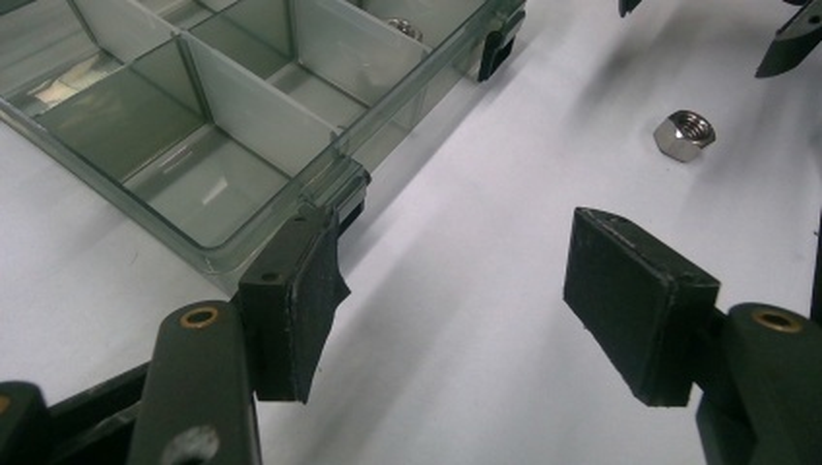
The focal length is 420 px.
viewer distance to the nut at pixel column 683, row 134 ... 0.188 m
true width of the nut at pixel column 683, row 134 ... 0.023 m
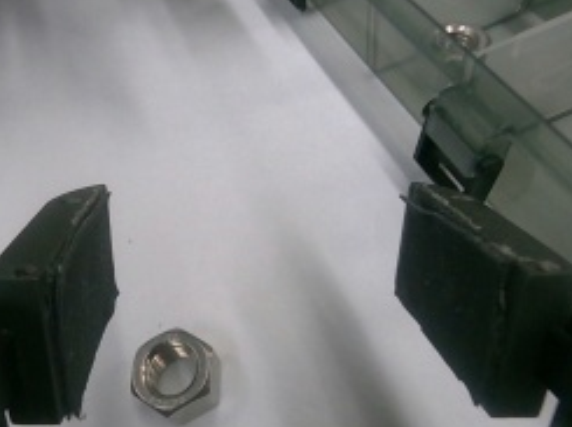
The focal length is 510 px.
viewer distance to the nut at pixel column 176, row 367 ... 0.139 m
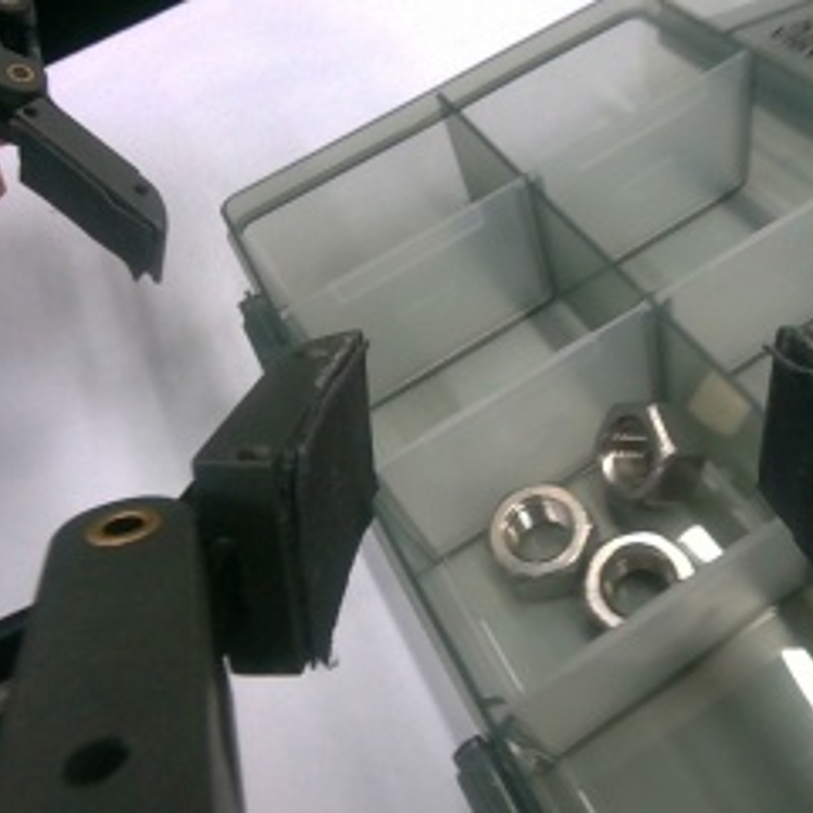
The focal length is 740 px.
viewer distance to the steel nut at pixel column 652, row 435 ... 0.156 m
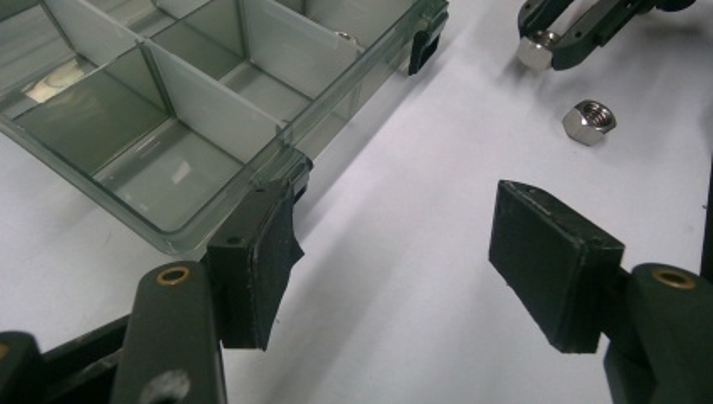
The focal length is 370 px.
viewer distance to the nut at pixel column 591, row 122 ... 0.186 m
